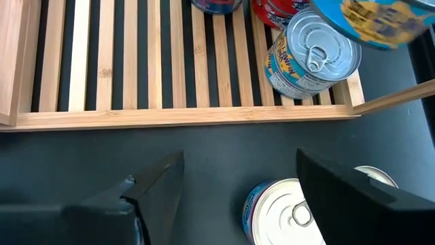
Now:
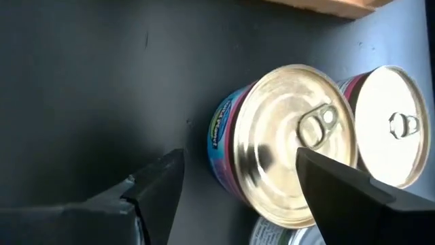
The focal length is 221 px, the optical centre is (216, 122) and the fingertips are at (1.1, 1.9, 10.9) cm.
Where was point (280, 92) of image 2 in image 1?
[281, 193]
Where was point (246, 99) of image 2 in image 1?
[258, 201]
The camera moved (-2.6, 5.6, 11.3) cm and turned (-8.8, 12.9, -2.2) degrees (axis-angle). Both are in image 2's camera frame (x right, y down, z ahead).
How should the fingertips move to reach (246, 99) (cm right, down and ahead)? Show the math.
Same point in image 1: (258, 201)
Lens distortion: small
With the camera's turn undone = (258, 201) rotated by (8.8, -12.9, 2.2) degrees = (205, 164)
Parallax in y = 164 − 99 = 65 px
Pixels from centre = 164 − 122 = 42 px
Depth = (focal length × move down − pixels from centre × move ahead) ÷ parallax = (221 × 5.6 − 42 × 11.3) ÷ 65 = (1237.6 − 474.6) ÷ 65 = 763 ÷ 65 = 11.7 cm
Right of the camera = (x − centre x) × depth ÷ focal length = (246 − 216) × 11.7 ÷ 221 = 1.6 cm
Down from the camera = (y − centre y) × depth ÷ focal length = (99 − 122) × 11.7 ÷ 221 = -1.2 cm
Offset = (right, down, depth) − fingertips = (1.6, -1.2, 11.7) − (1.1, 1.9, 10.9) = (0.5, -3.1, 0.8) cm
Would the fingertips close on that exact spot? no
